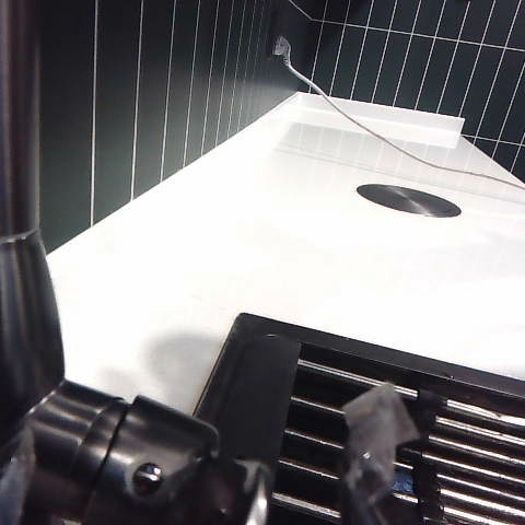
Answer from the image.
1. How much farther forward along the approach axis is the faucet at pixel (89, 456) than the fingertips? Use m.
0.031 m
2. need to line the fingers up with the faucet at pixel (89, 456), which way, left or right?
Left
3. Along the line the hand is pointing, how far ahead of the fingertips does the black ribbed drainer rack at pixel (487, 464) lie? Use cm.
17.6 cm
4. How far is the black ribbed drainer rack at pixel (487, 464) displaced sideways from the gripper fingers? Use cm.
Right by 19.0 cm
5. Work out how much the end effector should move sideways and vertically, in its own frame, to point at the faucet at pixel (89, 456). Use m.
Left by 0.030 m, down by 0.036 m
